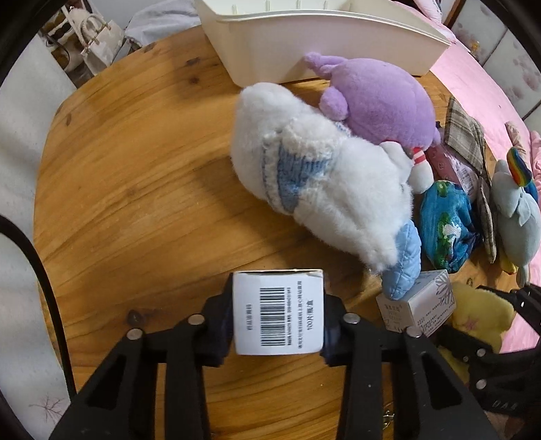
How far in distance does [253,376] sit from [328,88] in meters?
0.201

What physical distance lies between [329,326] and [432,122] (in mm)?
156

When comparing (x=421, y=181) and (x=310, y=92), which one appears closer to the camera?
(x=421, y=181)

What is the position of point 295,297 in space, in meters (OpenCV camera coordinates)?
(0.010, 0.031, 0.080)

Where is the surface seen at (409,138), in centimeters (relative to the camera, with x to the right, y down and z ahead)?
(9.4, -5.6, 11.3)

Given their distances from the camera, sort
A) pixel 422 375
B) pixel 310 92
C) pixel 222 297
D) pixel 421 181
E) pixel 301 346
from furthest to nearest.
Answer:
pixel 310 92
pixel 421 181
pixel 222 297
pixel 301 346
pixel 422 375

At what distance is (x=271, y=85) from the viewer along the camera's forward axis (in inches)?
3.35

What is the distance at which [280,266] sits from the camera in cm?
13.6

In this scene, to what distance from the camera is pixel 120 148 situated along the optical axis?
161mm

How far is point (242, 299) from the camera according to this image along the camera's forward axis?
0.081m

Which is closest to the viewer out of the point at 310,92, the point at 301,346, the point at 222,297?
the point at 301,346

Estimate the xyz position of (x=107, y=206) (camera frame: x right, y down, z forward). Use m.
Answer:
(-0.144, -0.013, 0.146)

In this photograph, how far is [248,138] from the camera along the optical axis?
0.094 m

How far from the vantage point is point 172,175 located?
15.3 cm

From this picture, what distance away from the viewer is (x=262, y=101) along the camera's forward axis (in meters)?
0.082

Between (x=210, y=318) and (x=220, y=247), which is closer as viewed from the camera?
(x=210, y=318)

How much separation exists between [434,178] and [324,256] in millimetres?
138

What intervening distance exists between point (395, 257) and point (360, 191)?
37mm

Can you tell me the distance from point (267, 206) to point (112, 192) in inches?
5.52

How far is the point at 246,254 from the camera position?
13.7 centimetres

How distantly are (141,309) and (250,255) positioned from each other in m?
0.094

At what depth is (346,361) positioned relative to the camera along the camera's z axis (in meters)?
0.066

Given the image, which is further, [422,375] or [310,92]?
[310,92]
